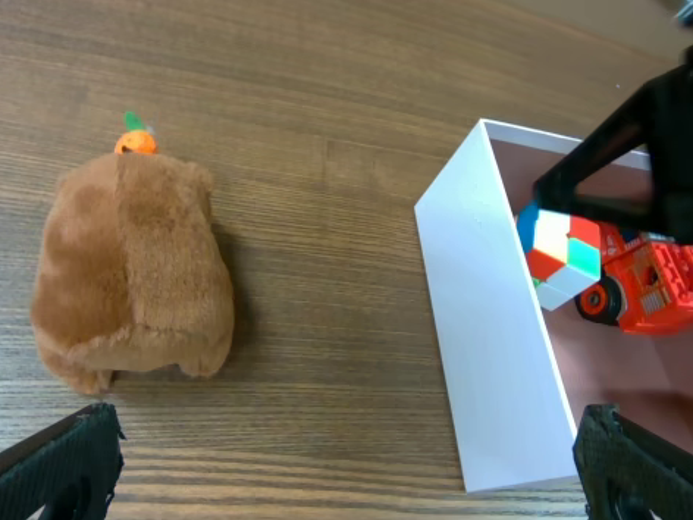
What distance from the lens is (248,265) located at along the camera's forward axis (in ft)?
0.92

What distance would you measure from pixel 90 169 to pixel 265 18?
0.866 ft

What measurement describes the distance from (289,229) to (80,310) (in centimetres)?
14.6

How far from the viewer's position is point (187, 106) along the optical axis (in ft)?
1.07

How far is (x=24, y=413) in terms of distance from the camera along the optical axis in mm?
211

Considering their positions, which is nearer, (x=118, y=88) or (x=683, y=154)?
(x=683, y=154)

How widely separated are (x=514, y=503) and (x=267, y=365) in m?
0.16

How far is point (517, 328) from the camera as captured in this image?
220 mm

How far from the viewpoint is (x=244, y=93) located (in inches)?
13.70

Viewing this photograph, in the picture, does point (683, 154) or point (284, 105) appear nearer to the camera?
point (683, 154)

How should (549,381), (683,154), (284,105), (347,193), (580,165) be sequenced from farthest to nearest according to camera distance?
(284,105), (347,193), (580,165), (549,381), (683,154)

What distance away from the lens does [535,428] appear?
202 mm

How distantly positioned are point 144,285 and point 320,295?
0.12 m

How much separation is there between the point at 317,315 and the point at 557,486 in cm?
17.2

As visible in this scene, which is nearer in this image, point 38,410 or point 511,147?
point 38,410

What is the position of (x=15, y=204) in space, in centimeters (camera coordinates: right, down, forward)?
(-17.8, -3.0, 25.6)

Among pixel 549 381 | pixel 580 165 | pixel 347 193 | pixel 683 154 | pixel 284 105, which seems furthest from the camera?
pixel 284 105

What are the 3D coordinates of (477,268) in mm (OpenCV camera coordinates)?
(70, 4, 255)

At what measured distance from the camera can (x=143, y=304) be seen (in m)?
0.18

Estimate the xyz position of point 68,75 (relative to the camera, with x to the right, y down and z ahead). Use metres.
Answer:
(-0.181, -0.120, 0.308)

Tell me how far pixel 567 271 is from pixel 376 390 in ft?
0.46

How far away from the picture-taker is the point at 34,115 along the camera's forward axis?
286 mm

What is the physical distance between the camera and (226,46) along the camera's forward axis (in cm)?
36.7
